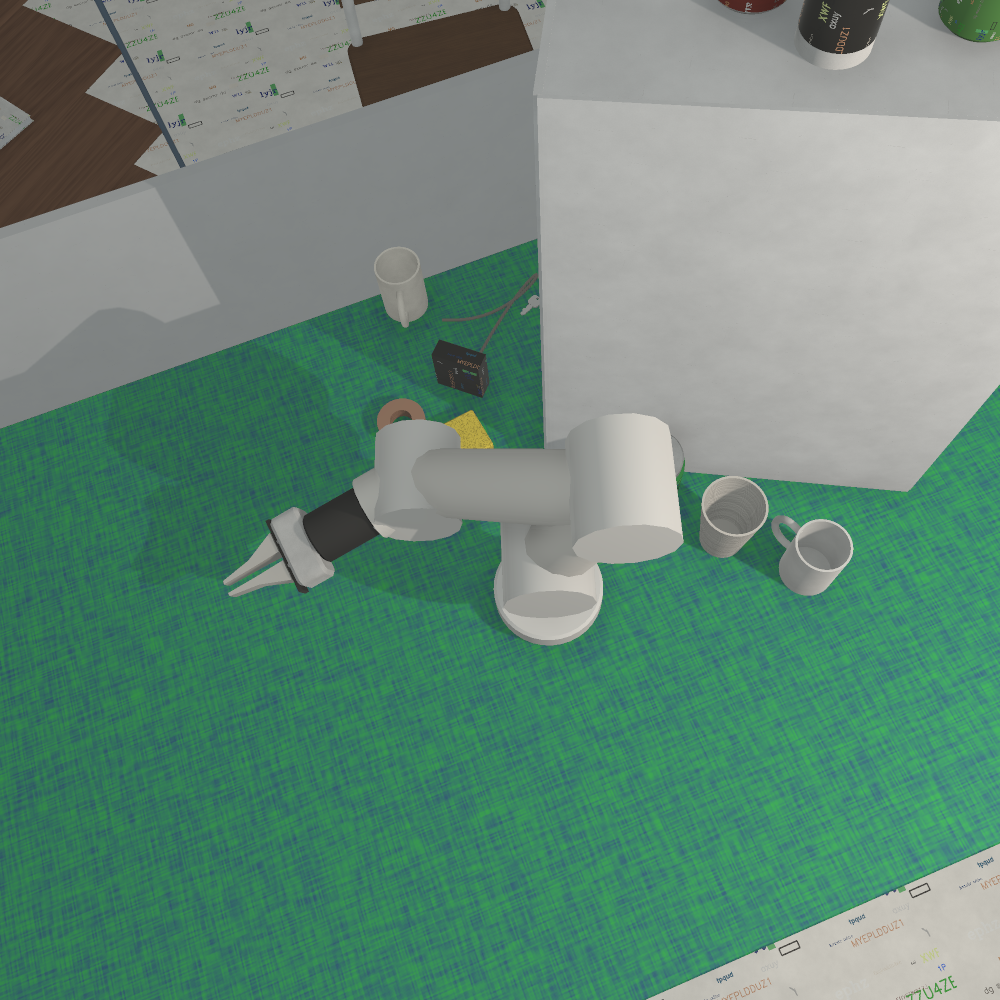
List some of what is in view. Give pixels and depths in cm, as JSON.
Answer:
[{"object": "box", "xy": [461, 368], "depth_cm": 133.4}]

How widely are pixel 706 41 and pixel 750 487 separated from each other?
1.927ft

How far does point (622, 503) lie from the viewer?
89.4cm

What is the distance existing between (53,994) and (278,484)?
27.00 inches

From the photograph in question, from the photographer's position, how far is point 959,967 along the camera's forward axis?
1.872 meters

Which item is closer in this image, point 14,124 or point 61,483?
point 61,483

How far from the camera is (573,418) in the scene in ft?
4.015

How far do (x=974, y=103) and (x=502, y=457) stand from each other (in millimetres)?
547

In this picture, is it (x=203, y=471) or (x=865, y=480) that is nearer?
(x=865, y=480)

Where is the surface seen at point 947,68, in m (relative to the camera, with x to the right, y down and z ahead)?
(0.347, -0.335, 0.730)

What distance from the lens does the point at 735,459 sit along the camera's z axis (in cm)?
127.2

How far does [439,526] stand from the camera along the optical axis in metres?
1.169

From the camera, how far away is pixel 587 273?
37.01 inches

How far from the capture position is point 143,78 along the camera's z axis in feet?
9.742

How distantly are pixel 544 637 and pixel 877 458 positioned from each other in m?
0.490

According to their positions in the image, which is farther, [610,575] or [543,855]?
[610,575]

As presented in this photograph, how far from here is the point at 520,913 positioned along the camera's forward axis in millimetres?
1114

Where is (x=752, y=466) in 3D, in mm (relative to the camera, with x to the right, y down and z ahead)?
(345, -46, 1285)
